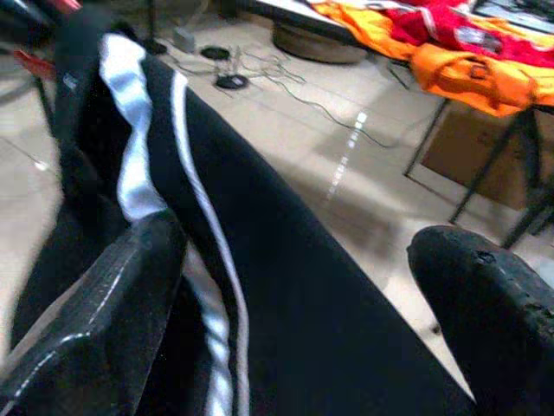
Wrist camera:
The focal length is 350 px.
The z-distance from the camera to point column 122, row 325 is 6.3 cm.
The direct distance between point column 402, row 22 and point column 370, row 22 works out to 6.5 cm.
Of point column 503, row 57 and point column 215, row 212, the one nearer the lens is point column 215, row 212.
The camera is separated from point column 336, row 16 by 70.2 cm.
